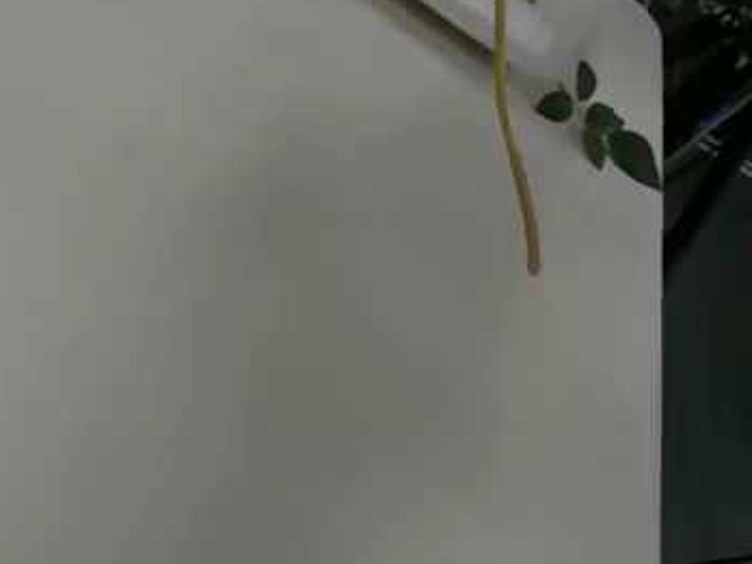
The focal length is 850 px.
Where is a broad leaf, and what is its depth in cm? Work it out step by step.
Location: (636, 156)
Edges: (612, 133), (660, 182)
Apparent size = sqrt((660 - 612)^2 + (182 - 133)^2) = 69 px
True size ≈ 6.8 cm
Distance = focal length * true size / apparent size = 850 * 6.8 / 69 = 83.8 cm
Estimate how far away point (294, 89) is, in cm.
61.6
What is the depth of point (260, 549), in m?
0.393
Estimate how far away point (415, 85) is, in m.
0.707
